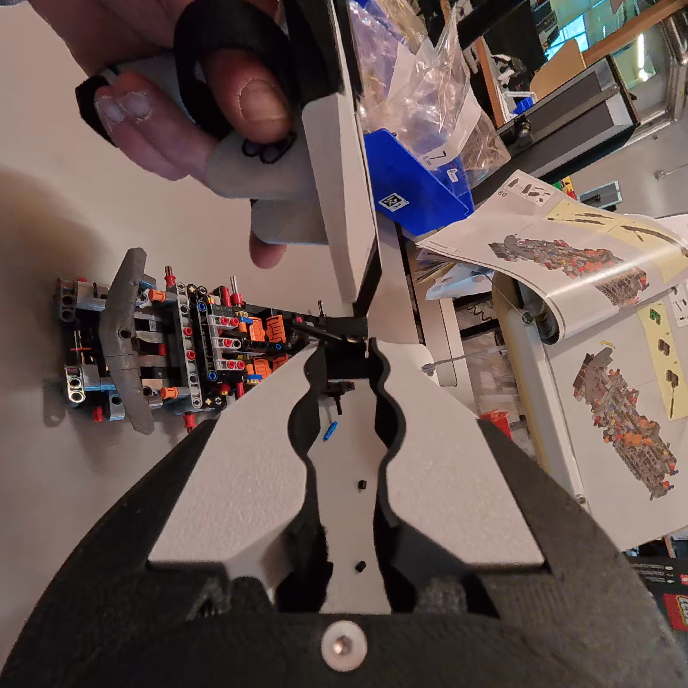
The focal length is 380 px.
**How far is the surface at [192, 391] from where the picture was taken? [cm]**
Maybe 25.0 cm.

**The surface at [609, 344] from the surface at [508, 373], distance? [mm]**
3509 mm

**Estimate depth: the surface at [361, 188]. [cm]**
The camera is 14.0 cm from the surface at [361, 188].

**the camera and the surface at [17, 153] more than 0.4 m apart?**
No.

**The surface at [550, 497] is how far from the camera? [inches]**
2.8 in or so.

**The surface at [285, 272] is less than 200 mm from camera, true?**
No.

